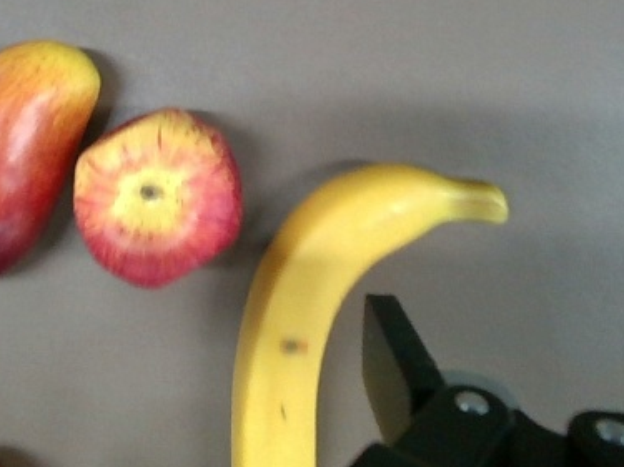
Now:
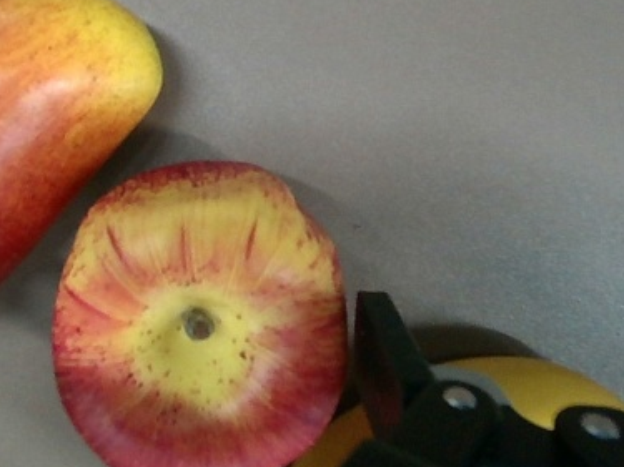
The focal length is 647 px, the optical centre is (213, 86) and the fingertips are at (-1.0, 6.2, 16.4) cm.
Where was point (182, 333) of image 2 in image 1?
[142, 199]
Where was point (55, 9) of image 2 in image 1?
[23, 57]
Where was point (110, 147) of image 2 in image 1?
[82, 123]
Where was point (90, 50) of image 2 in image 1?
[50, 73]
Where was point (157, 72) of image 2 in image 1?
[94, 73]
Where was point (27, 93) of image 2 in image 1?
[23, 107]
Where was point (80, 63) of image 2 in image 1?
[46, 82]
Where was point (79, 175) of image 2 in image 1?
[69, 144]
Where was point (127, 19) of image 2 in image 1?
[66, 49]
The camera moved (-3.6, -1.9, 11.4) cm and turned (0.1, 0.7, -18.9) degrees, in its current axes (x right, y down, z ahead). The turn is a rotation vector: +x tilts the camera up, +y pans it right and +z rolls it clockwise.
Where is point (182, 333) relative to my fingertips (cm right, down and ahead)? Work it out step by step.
In image 1: (142, 199)
Lens distortion: small
Corrected for the turn = (142, 199) rotated by (-0.1, -0.7, 18.9) degrees = (101, 170)
Disparity in y = 170 − 333 = -163 px
Pixels from centre = 170 − 86 = 84 px
Depth = (focal length × move down − pixels from centre × move ahead) ÷ disparity = (647 × (-1.9) − 84 × 11.4) ÷ (-163) = (-1229.3 − 957.6) ÷ (-163) = -2186.9 ÷ (-163) = 13.4 cm
Right of the camera = (x − centre x) × depth ÷ focal length = (182 − 213) × 13.4 ÷ 647 = -0.6 cm
Down from the camera = (y − centre y) × depth ÷ focal length = (333 − 86) × 13.4 ÷ 647 = 5.1 cm
From the fingertips = (right, down, depth) − fingertips = (-0.6, 5.1, 13.4) − (-1.0, 6.2, 16.4) = (0.4, -1.1, -3.0) cm
Is that point where the fingertips would close? maybe
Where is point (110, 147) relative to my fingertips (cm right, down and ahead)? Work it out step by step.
In image 1: (82, 123)
Lens distortion: small
Corrected for the turn = (82, 123) rotated by (-0.1, -0.7, 18.9) degrees = (69, 78)
Disparity in y = 78 − 147 = -69 px
Pixels from centre = 78 − 86 = -8 px
Depth = (focal length × move down − pixels from centre × move ahead) ÷ disparity = (647 × (-1.9) − (-8) × 11.4) ÷ (-69) = (-1229.3 − (-91.2)) ÷ (-69) = -1138.1 ÷ (-69) = 16.5 cm
Right of the camera = (x − centre x) × depth ÷ focal length = (110 − 213) × 16.5 ÷ 647 = -2.6 cm
Down from the camera = (y − centre y) × depth ÷ focal length = (147 − 86) × 16.5 ÷ 647 = 1.6 cm
From the fingertips = (right, down, depth) − fingertips = (-2.6, 1.6, 16.5) − (-1.0, 6.2, 16.4) = (-1.6, -4.6, 0.1) cm
Is that point where the fingertips would close? no
